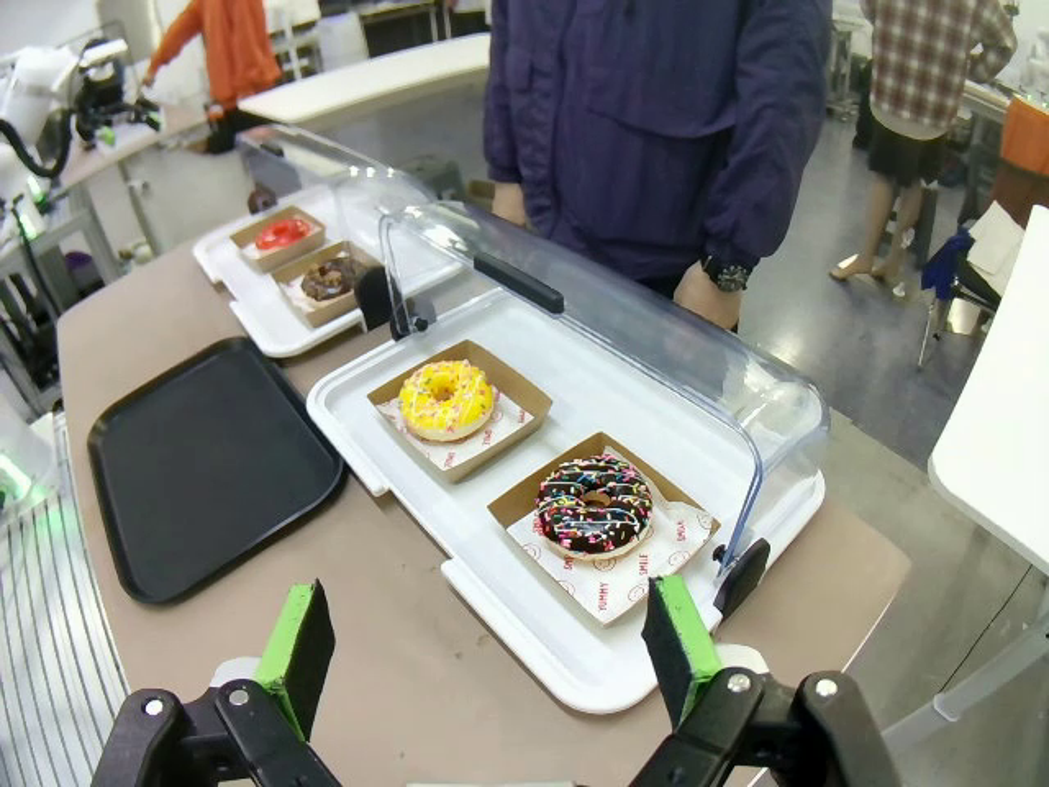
The estimated depth of the donut at pixel x=595, y=500 from the camera is 46 centimeters.
The width across the donut at pixel x=595, y=500 works out to 9 centimeters.
